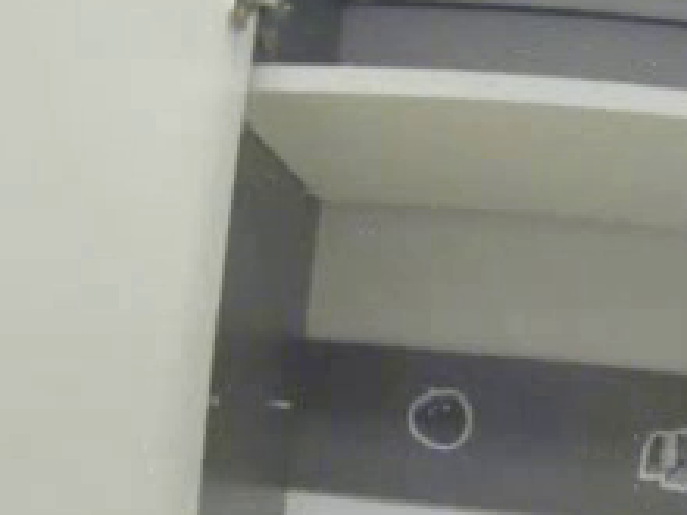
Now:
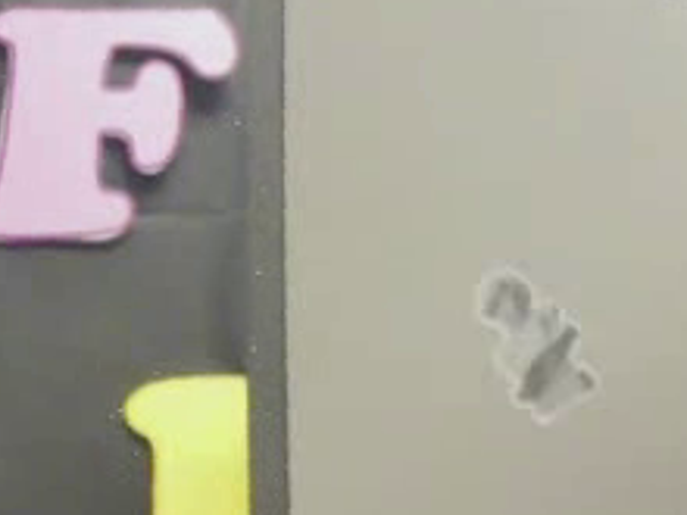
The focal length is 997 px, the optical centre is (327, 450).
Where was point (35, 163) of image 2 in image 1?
hidden
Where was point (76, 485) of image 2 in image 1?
hidden
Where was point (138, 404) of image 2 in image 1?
hidden
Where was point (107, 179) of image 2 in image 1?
hidden
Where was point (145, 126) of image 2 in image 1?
hidden
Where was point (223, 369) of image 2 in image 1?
hidden
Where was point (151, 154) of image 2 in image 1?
hidden
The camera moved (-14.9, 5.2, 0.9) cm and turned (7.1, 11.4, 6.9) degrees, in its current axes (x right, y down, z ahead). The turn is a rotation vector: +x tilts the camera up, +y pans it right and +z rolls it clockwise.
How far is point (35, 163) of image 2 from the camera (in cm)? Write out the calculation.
In image 1: hidden, so can't triangulate
Depth ≈ 101.9 cm
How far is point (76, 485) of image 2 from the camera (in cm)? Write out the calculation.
In image 1: hidden, so can't triangulate
Depth ≈ 95.4 cm
